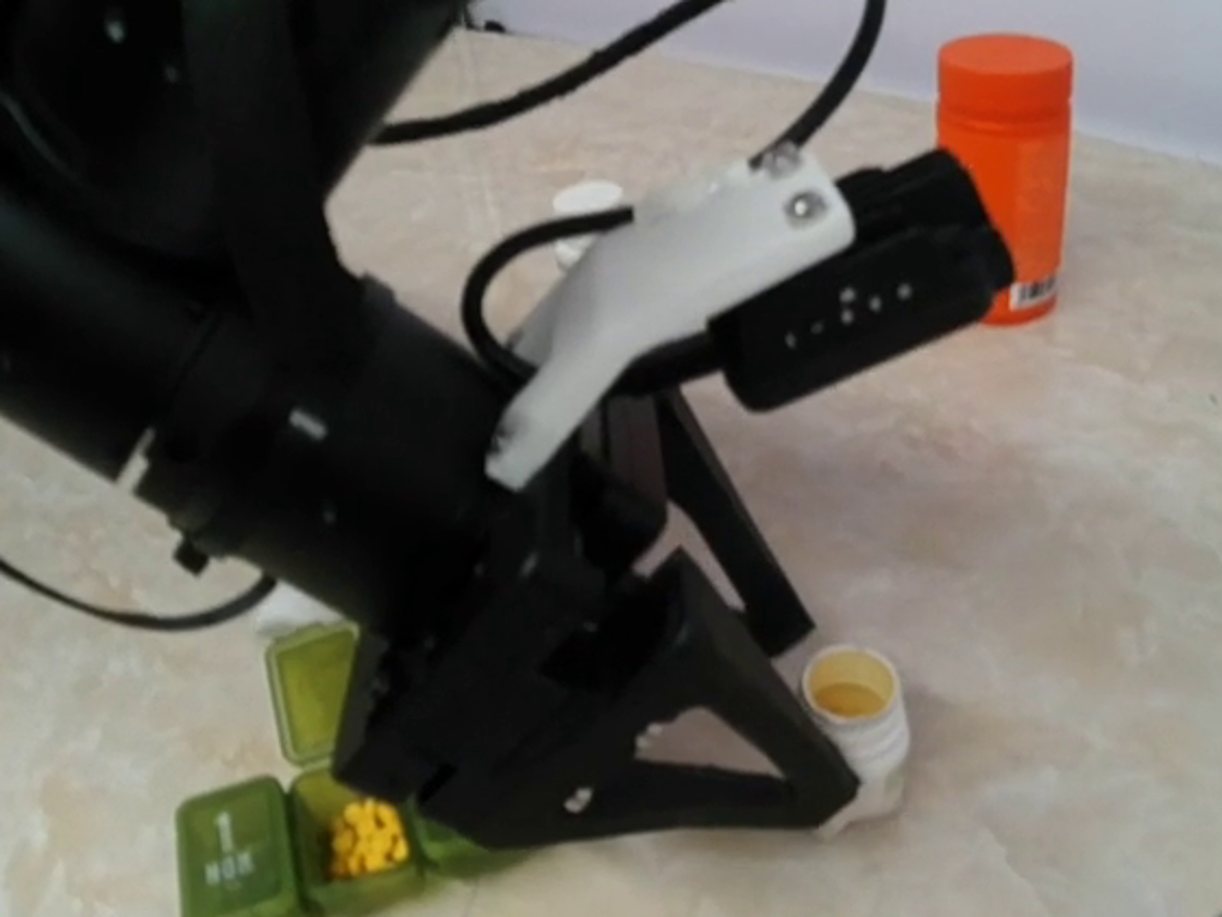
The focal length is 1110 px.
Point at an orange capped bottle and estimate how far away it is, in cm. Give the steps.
Position in the image: (1005, 170)
Edge pixels: (1004, 35), (1004, 325)
Size in the image = 325 - 35 = 290 px
Real size ≈ 11.4 cm
Distance = focal length * real size / size in the image = 1110 * 11.4 / 290 = 43.6 cm
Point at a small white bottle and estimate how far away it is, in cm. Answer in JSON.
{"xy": [857, 726], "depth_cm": 23.5}
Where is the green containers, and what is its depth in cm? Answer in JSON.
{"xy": [319, 837], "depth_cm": 26.5}
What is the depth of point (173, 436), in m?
0.171
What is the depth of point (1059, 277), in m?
0.466
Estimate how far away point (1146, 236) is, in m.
0.491
